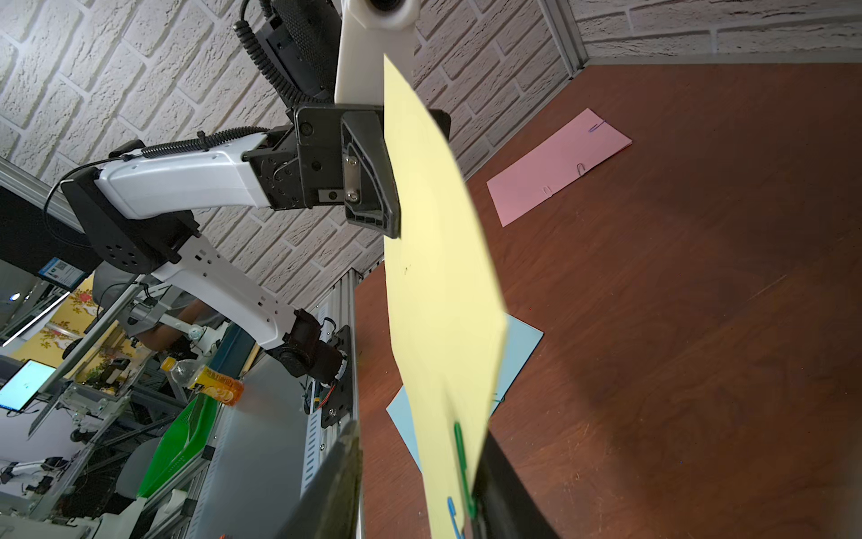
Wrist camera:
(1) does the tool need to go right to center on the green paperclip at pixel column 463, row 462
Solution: Yes.
